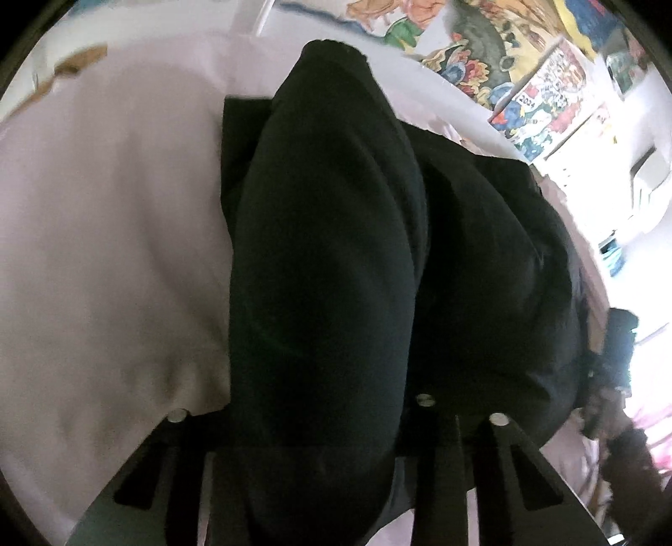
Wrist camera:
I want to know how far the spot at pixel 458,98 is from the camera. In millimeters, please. About 432 millimeters.
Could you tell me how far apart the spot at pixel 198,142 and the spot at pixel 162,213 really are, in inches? Around 2.5 inches, point to point.
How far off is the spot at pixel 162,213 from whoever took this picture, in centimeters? The camera is 11.8 centimeters from the spot at pixel 162,213.
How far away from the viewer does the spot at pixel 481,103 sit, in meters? It's about 0.436 meters away.
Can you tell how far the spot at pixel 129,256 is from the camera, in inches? That's 4.0 inches.
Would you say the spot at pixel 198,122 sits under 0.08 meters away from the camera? no
